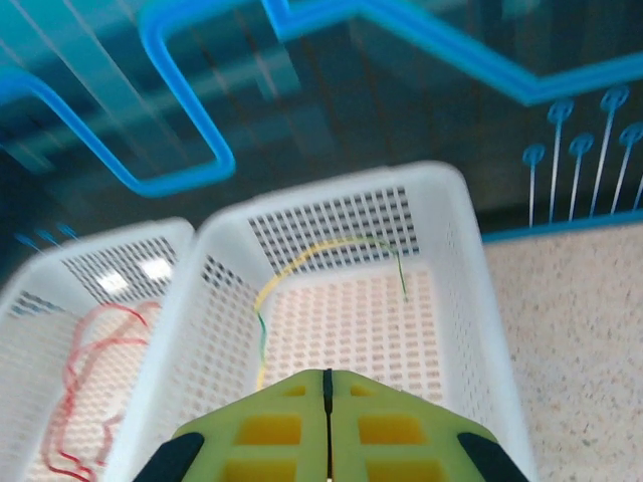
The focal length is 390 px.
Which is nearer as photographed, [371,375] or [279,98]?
[279,98]

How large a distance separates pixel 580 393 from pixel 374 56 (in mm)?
295

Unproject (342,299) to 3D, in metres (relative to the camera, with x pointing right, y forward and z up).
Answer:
(0.020, 0.414, -0.057)

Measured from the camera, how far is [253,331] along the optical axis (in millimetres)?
418

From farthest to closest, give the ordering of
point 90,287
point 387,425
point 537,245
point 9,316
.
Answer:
point 90,287 > point 9,316 > point 537,245 > point 387,425

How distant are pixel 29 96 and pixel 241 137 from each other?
184mm

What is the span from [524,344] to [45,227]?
0.539m

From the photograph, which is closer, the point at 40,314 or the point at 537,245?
the point at 537,245

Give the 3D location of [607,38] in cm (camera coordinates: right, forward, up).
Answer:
(19.2, 26.4, 14.0)

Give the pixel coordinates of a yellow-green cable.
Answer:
[325, 245]

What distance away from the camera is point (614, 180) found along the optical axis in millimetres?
354

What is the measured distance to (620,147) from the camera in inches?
12.88

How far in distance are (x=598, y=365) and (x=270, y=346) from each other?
28.8cm

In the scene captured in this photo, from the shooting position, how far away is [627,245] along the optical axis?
349mm

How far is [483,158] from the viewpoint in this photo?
13.72 inches

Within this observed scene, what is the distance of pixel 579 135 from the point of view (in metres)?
0.322

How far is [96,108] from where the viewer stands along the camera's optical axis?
0.340 meters

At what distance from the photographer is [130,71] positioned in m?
0.311
